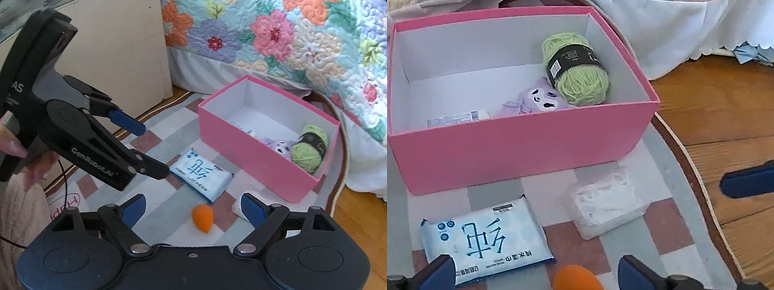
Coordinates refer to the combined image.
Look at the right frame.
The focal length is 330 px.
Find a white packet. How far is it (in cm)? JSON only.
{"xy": [606, 209], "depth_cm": 35.2}
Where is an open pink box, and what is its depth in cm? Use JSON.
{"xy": [521, 158], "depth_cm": 35.7}
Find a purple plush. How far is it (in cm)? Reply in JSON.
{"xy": [537, 101], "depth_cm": 40.5}
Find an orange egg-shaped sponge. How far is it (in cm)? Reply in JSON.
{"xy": [577, 284], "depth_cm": 29.3}
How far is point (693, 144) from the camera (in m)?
0.466
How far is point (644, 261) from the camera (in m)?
0.348
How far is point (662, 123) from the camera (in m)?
0.475
